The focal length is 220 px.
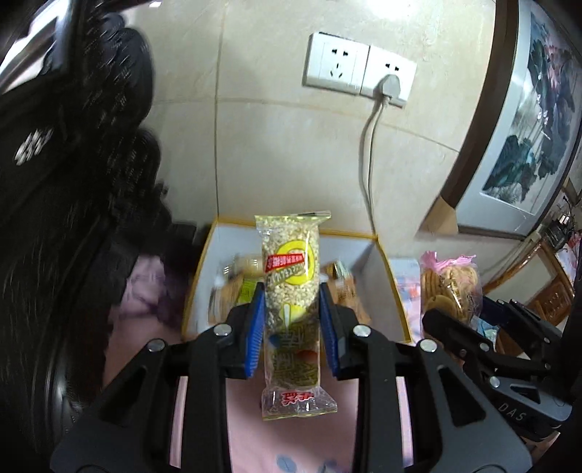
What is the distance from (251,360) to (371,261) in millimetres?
414

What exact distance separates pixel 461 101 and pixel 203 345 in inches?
19.58

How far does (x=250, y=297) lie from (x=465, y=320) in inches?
13.04

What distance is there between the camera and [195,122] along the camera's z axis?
0.308m

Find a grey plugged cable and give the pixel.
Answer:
[367,160]

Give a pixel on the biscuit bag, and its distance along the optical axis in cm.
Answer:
[451, 284], 11.2 cm

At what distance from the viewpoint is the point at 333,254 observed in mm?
461

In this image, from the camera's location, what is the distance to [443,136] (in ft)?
1.083

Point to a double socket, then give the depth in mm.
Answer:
(358, 71), 259 mm

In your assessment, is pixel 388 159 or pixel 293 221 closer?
pixel 293 221

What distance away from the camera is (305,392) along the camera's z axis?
0.311 ft

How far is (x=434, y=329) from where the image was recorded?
0.109 metres

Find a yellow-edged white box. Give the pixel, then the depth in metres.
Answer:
(367,255), 0.456 metres

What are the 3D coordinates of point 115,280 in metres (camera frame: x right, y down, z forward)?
(-0.316, 0.089, 0.306)

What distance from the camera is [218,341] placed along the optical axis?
0.231 ft

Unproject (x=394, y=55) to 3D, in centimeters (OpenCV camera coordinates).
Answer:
(15.9, -27.0, 23.4)

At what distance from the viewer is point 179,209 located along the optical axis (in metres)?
0.425

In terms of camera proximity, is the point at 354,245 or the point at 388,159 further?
the point at 354,245

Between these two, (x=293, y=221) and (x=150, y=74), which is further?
(x=150, y=74)

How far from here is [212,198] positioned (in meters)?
0.413

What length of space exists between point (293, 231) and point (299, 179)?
11.75 inches
